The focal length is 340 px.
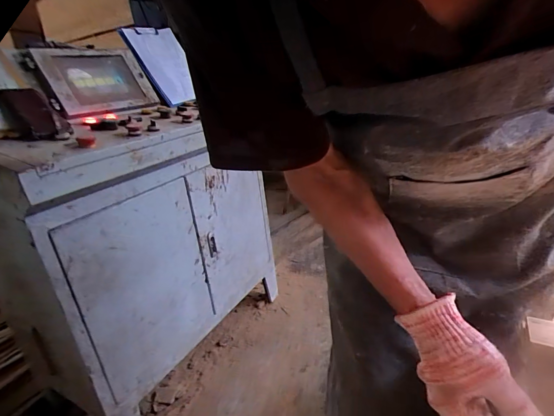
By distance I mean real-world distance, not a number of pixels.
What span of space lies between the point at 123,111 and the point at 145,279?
0.50 m

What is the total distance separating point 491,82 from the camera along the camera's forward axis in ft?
0.84

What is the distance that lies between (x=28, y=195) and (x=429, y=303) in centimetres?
67.1

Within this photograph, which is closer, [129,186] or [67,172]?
[67,172]

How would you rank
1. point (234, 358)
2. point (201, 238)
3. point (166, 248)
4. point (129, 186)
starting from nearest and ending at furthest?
1. point (129, 186)
2. point (166, 248)
3. point (201, 238)
4. point (234, 358)

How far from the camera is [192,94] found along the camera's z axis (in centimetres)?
125.7

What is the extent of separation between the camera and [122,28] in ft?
3.88

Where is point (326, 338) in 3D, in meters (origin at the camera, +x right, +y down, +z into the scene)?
(0.183, 0.480, 1.257)

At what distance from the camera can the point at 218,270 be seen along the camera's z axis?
114.1cm

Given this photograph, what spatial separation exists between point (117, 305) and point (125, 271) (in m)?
0.08

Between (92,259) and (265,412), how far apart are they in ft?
2.25

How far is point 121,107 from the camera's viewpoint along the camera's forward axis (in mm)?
1015

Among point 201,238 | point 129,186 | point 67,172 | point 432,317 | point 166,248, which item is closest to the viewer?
point 432,317

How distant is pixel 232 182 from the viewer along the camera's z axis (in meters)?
1.18

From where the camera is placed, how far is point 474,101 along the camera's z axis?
0.27m

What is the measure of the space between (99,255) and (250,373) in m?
0.69

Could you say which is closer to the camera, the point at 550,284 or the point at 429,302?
the point at 429,302

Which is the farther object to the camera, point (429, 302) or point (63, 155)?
point (63, 155)

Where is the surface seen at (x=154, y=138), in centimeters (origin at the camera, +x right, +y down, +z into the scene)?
(-30.2, -17.0, 84.1)

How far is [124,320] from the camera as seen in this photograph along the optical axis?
0.86 m

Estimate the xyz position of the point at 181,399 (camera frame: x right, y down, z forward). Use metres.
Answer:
(-0.309, 0.616, 1.101)

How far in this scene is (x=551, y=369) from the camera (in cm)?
44.4

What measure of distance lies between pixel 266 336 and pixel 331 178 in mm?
1069
